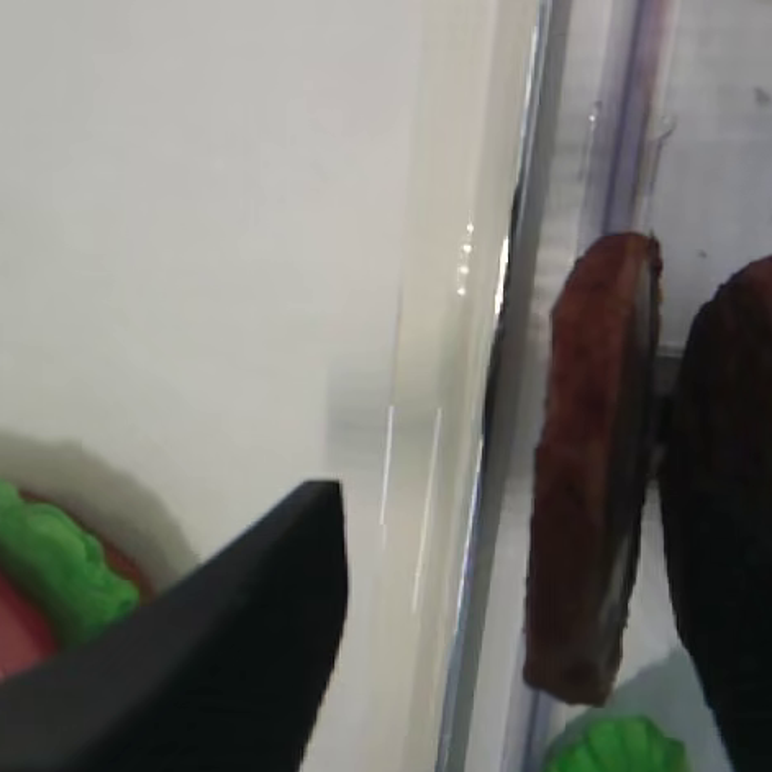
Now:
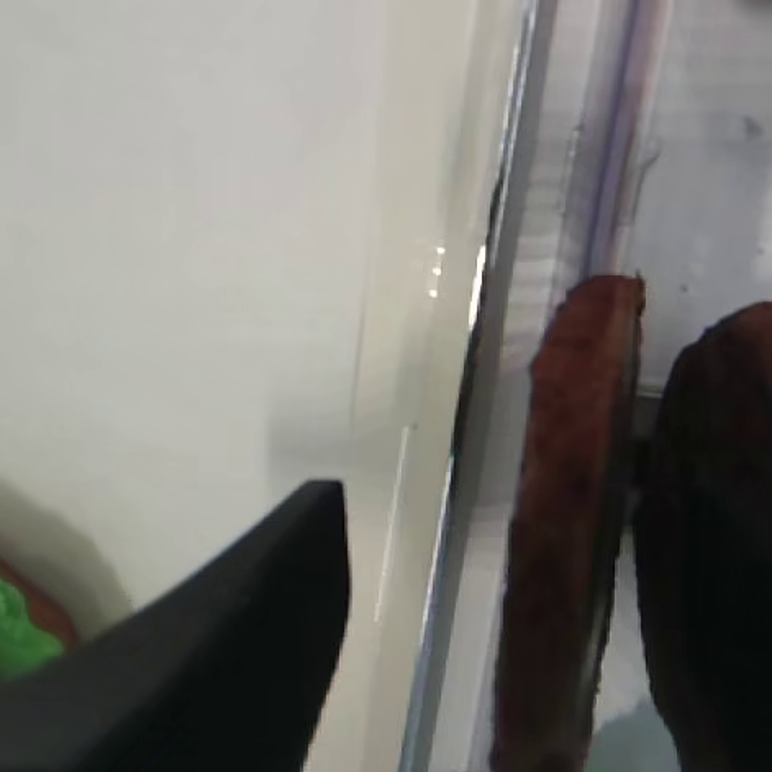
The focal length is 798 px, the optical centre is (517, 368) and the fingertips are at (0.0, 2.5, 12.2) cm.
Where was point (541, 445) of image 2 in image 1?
[561, 378]
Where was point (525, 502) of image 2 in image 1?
[548, 431]
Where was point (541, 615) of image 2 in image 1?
[564, 524]
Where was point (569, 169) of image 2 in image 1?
[589, 144]
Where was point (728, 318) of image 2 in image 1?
[739, 273]
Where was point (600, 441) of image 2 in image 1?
[614, 371]
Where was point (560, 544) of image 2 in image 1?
[579, 463]
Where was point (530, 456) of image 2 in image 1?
[551, 391]
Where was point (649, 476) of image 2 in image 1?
[672, 428]
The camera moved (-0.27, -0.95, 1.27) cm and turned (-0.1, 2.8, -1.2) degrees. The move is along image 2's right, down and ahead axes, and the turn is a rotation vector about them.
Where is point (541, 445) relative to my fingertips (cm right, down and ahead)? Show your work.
Match in image 1: (561, 378)
Lens distortion: small
Without the rotation = (561, 378) rotated by (0.1, -2.8, 1.2) degrees = (522, 377)
Parallax in y = 377 - 445 = -68 px
Pixels from centre = 377 - 368 = 9 px
Depth = (focal length × move down - pixels from centre × move ahead) / parallax = (798 × (-0.95) - 9 × 1.27) / (-68) = (-758.1 - 11.43) / (-68) = -769.53 / (-68) = 11.3 cm
Right of the camera = (x - centre x) × depth / focal length = (541 - 517) × 11.3 / 798 = 0.3 cm
Down from the camera = (y - centre y) × depth / focal length = (445 - 368) × 11.3 / 798 = 1.1 cm
Offset = (right, down, depth) - fingertips = (0.3, 1.1, 11.3) - (0.0, 2.5, 12.2) = (0.3, -1.4, -0.9) cm
Is that point where the fingertips would close? maybe
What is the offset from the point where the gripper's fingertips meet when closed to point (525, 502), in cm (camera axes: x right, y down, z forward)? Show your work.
Match in image 1: (548, 431)
Lens distortion: small
Without the rotation = (548, 431) rotated by (0.1, -2.8, 1.2) degrees = (508, 430)
Parallax in y = 430 - 502 = -72 px
Pixels from centre = 430 - 368 = 62 px
Depth = (focal length × move down - pixels from centre × move ahead) / parallax = (798 × (-0.95) - 62 × 1.27) / (-72) = (-758.1 - 78.74) / (-72) = -836.84 / (-72) = 11.6 cm
Right of the camera = (x - centre x) × depth / focal length = (525 - 517) × 11.6 / 798 = 0.1 cm
Down from the camera = (y - centre y) × depth / focal length = (502 - 368) × 11.6 / 798 = 1.9 cm
Offset = (right, down, depth) - fingertips = (0.1, 1.9, 11.6) - (0.0, 2.5, 12.2) = (0.1, -0.6, -0.6) cm
Is that point where the fingertips would close? yes
